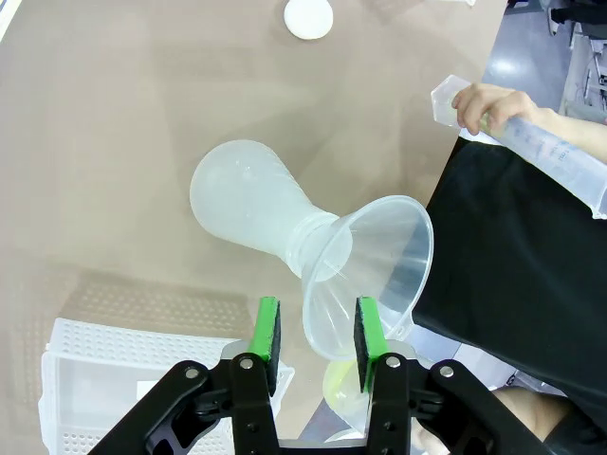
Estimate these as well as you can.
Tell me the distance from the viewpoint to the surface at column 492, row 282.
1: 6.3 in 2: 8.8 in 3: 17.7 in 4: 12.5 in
3
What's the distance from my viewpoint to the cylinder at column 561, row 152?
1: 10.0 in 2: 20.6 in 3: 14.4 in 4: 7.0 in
1
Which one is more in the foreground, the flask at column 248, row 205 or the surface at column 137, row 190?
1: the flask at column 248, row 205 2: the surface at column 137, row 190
1
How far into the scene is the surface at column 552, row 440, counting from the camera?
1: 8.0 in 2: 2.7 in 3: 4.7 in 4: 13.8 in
4
